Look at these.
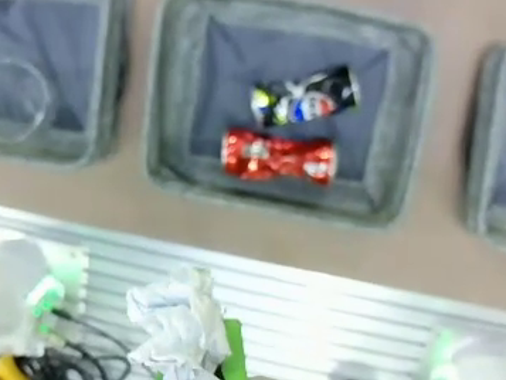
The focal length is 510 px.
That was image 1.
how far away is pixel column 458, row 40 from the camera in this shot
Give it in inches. 21.8
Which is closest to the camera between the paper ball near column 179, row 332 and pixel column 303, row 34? paper ball near column 179, row 332
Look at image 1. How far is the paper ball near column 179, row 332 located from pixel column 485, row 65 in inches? 20.8
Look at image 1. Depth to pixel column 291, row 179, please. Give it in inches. 23.8
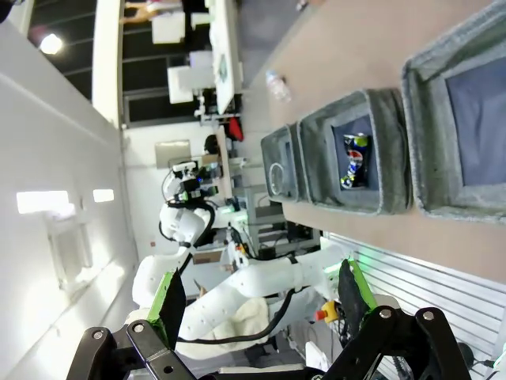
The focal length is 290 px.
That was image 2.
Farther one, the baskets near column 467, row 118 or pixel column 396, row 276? pixel column 396, row 276
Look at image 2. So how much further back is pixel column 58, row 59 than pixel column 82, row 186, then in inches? 61.4
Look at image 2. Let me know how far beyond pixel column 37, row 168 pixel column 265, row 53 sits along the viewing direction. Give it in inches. 54.1
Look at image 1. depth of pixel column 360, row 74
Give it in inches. 22.5
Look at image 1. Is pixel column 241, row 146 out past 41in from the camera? No.
